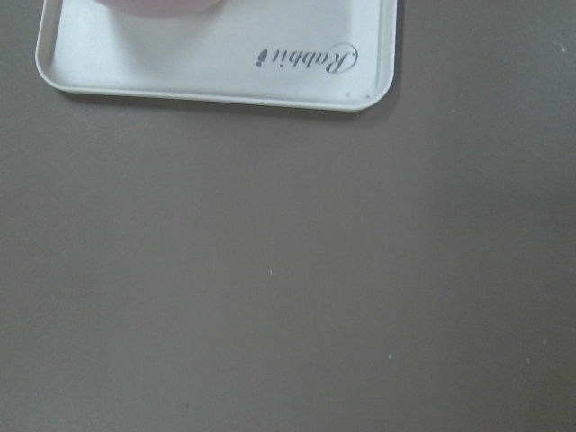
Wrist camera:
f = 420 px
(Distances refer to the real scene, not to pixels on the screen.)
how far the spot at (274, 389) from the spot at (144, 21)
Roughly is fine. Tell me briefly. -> That's roughly 334 millimetres.
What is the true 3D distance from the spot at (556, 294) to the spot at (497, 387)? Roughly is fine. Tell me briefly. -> 88 millimetres
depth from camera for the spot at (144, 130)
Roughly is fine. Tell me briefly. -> Maybe 361 millimetres.
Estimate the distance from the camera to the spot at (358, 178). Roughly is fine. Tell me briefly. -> That's 350 millimetres.
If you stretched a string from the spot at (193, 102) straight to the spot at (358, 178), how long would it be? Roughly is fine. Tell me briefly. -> Best guess: 157 millimetres.
